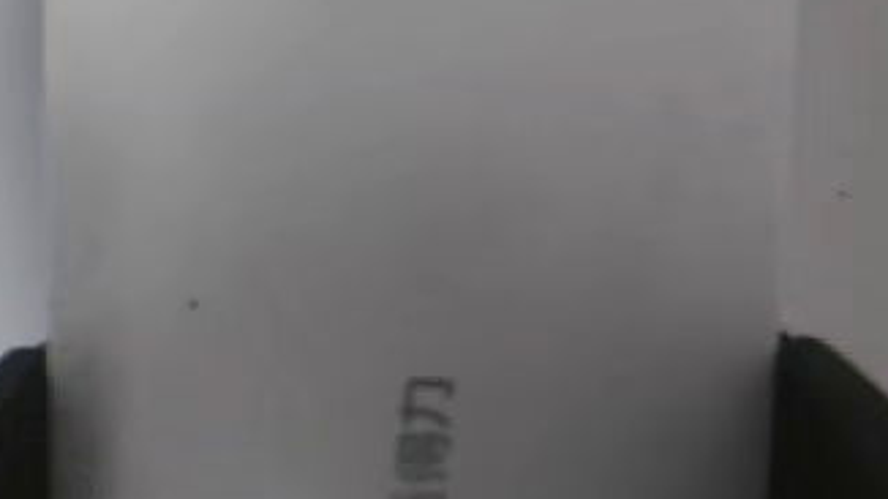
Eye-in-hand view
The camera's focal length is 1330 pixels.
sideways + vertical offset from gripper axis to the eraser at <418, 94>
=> Right 1 mm, up 34 mm.
